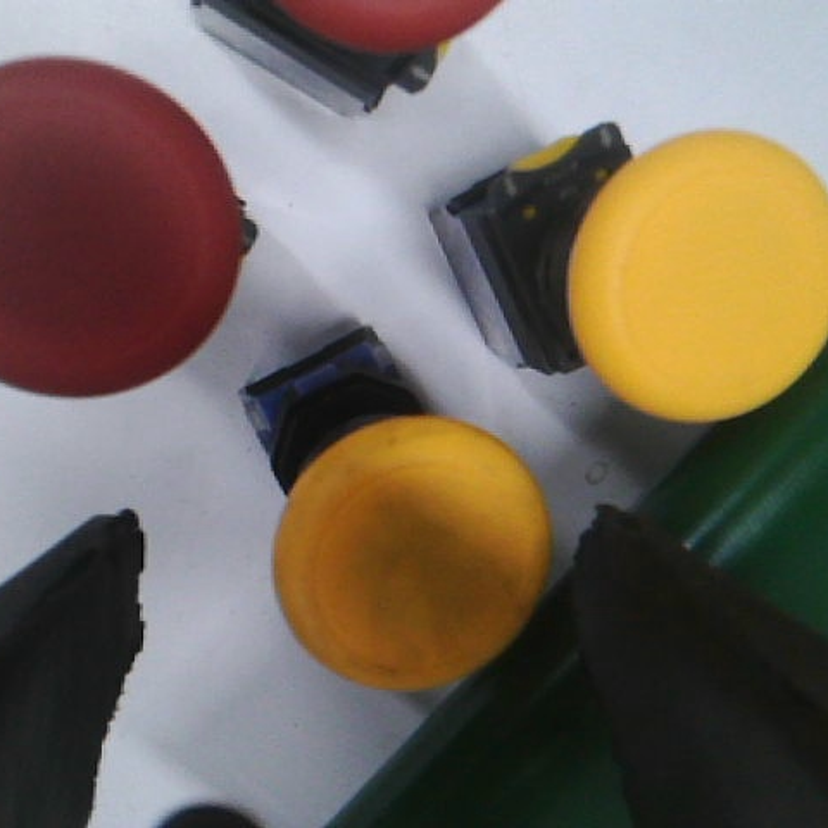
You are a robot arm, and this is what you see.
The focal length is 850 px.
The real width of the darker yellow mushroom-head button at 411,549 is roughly 3.7 cm.
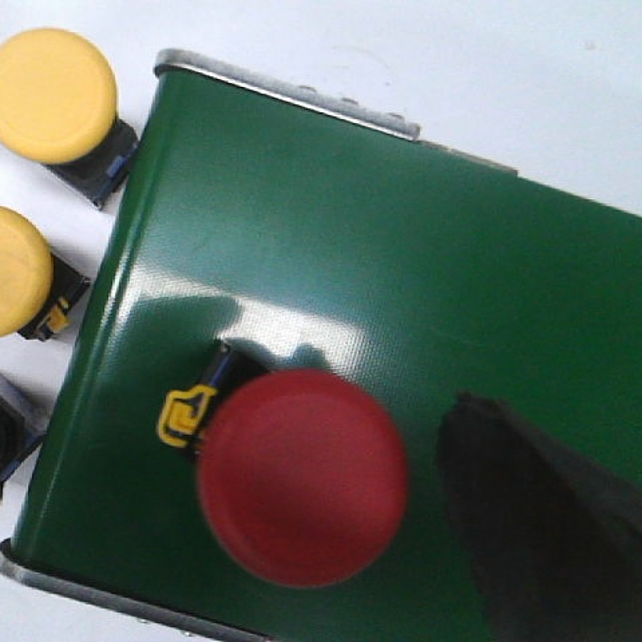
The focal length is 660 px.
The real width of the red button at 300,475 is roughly 4.6 cm.
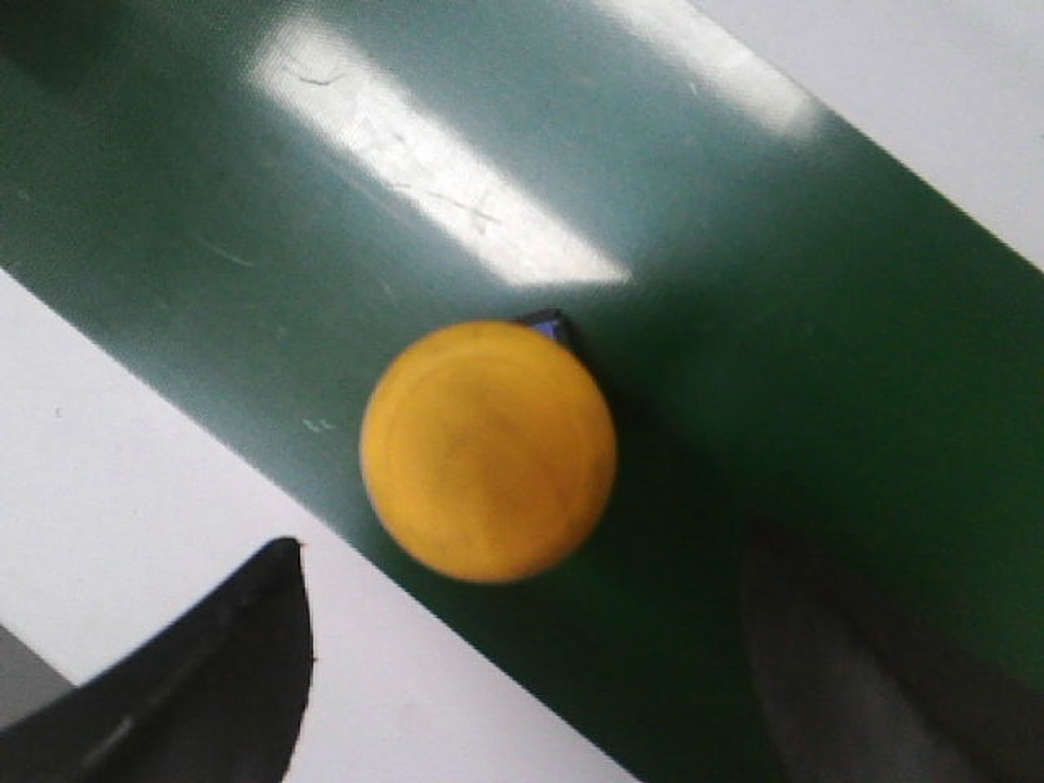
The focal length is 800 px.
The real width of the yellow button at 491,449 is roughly 4.0 cm.
